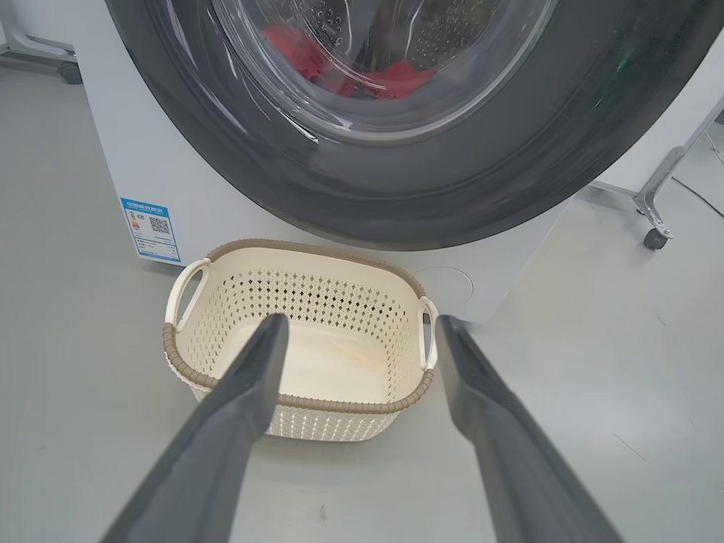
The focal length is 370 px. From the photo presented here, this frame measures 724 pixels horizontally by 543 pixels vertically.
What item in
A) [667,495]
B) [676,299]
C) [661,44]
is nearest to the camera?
[661,44]

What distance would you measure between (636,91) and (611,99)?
0.02 m

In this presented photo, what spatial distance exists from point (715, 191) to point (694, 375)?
113.6 centimetres

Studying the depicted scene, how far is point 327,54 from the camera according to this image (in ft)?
1.13

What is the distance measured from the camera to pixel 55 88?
0.74m

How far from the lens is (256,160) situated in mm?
318

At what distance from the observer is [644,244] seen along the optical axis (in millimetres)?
904

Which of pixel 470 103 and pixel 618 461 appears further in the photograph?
pixel 618 461

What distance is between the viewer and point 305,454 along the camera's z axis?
40.1 centimetres

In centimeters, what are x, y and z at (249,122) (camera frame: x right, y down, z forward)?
(-9.4, -12.5, 31.5)

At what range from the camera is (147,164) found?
1.290ft

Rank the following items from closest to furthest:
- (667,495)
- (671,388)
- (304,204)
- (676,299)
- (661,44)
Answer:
(661,44) < (304,204) < (667,495) < (671,388) < (676,299)

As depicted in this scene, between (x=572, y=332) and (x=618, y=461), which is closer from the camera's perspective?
(x=618, y=461)

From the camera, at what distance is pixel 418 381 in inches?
13.23

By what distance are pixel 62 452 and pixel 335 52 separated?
455 millimetres

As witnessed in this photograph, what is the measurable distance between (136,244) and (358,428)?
371mm

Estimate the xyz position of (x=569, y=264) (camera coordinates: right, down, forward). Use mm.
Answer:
(440, -15, 765)

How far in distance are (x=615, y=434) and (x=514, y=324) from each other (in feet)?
0.70

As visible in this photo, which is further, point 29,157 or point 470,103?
point 29,157

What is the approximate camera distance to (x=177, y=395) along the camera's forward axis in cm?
40.2

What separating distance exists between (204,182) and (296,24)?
18.1 centimetres

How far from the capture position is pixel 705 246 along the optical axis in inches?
39.64

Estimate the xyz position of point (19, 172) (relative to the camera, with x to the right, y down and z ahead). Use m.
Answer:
(-0.517, -0.151, 0.552)
